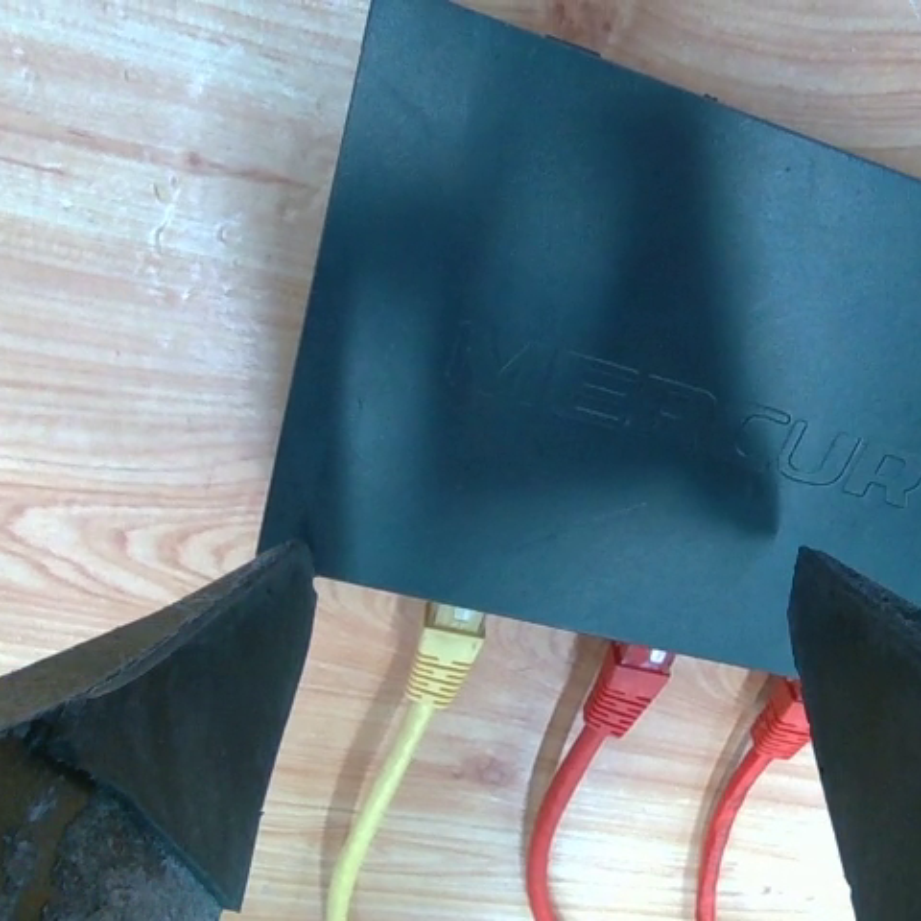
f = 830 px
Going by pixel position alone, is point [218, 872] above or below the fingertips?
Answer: Below.
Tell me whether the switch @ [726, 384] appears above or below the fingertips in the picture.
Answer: Above.
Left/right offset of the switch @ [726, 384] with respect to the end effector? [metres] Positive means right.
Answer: +0.031
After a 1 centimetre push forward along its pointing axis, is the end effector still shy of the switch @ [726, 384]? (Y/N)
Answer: Y.
